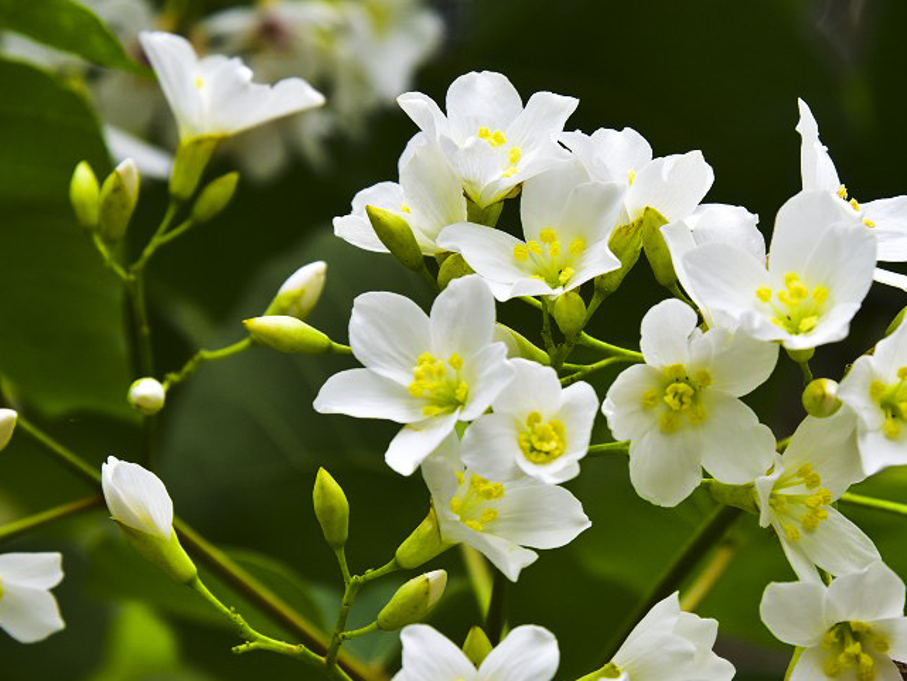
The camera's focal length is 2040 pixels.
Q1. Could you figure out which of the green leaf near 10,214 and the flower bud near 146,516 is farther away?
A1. green leaf

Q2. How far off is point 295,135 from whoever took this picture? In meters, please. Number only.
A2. 0.685

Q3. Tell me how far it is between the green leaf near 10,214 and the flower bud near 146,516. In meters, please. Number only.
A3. 0.186

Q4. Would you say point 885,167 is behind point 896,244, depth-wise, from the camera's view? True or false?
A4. true

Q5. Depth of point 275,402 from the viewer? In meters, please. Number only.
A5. 0.580

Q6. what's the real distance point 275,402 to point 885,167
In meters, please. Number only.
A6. 0.261

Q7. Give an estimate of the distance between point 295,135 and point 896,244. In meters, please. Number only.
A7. 0.333

